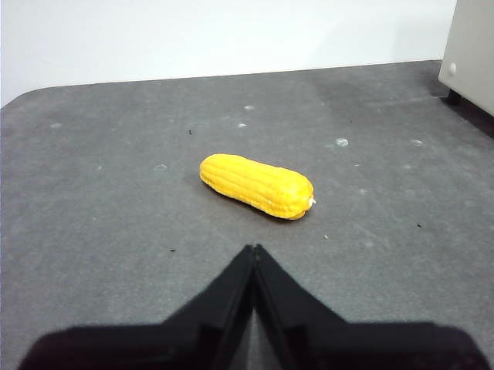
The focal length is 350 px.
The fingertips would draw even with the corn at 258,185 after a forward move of eight inches.
